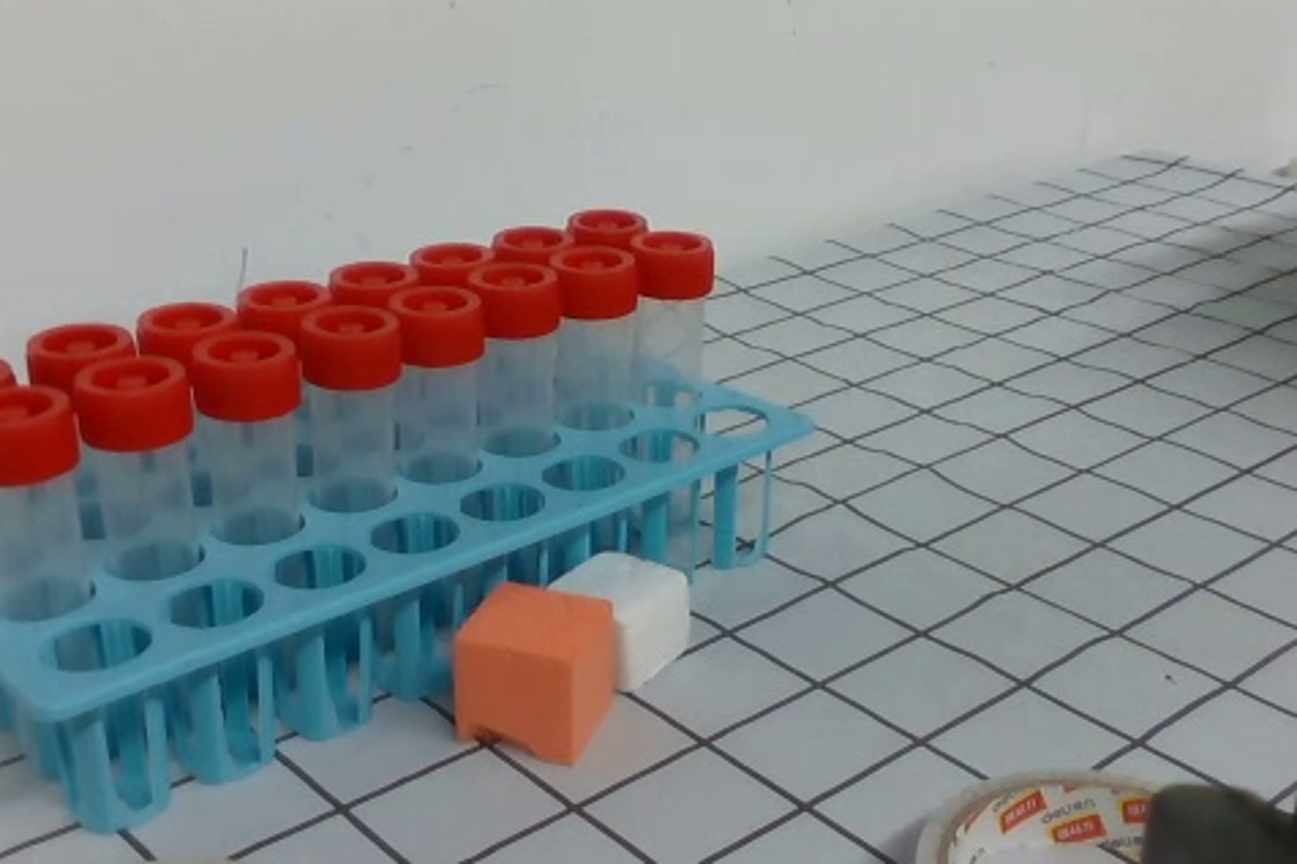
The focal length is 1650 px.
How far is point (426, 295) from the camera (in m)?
0.50
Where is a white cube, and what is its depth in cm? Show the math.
Position in the image: (644, 590)
Endpoints: (601, 554), (671, 661)
Size in the image = sqrt((671 - 601)**2 + (661 - 554)**2) = 128 px
Real size ~ 4.1 cm
Distance from the camera = focal length * real size / size in the image = 1650 * 4.1 / 128 = 52.9 cm
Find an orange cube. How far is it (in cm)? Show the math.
Position in the image: (535, 655)
Endpoints: (455, 659), (614, 686)
Size in the image = sqrt((614 - 455)**2 + (686 - 659)**2) = 161 px
Real size ~ 4.9 cm
Distance from the camera = focal length * real size / size in the image = 1650 * 4.9 / 161 = 50.2 cm
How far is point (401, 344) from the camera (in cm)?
48.7
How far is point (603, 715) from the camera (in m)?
0.50
